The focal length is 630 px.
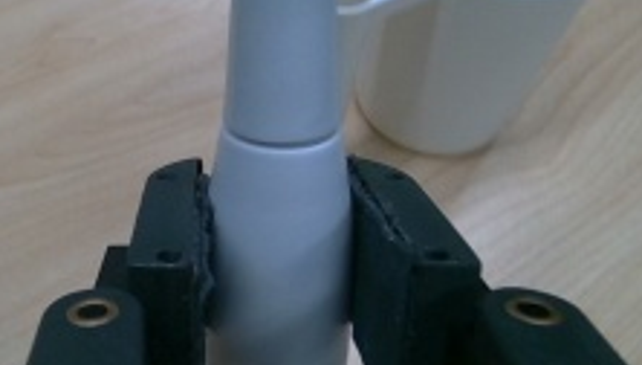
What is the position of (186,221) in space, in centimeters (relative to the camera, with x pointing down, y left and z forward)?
(0.5, 1.8, 8.2)

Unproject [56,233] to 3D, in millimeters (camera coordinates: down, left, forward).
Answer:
(21, 110, 246)

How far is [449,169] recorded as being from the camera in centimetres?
29.0

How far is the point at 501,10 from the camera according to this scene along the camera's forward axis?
221 millimetres

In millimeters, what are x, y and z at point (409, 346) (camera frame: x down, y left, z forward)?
(20, -10, 80)

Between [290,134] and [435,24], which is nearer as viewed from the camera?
[290,134]

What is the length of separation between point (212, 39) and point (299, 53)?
9.61 inches

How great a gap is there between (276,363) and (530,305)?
3.7 cm

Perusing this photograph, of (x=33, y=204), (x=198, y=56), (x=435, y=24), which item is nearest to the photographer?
(x=435, y=24)

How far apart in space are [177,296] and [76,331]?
0.50 inches

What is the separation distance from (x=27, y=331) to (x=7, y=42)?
158 mm

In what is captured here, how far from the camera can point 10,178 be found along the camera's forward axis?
0.256 m

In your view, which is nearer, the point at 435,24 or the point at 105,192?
the point at 435,24

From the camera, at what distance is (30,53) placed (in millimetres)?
296

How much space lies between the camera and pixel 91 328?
6.5cm

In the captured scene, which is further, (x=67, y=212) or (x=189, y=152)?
(x=189, y=152)

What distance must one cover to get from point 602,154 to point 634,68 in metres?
0.061

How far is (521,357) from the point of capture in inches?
2.64

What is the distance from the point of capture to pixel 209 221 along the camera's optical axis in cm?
9.1

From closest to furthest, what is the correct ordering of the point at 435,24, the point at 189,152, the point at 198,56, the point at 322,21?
1. the point at 322,21
2. the point at 435,24
3. the point at 189,152
4. the point at 198,56

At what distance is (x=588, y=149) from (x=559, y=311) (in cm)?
24.9

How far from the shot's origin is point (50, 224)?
24.8 centimetres

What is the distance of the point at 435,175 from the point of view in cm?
28.7
